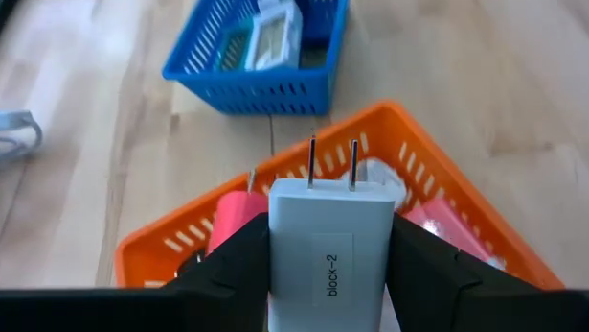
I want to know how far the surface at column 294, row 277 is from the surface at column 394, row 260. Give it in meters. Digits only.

0.029

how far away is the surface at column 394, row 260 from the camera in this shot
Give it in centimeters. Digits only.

8.9

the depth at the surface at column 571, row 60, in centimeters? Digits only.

19.4

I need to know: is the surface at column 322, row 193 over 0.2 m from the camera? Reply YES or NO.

NO

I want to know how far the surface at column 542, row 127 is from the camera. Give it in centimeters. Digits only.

17.8

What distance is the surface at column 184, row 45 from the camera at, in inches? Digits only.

8.7

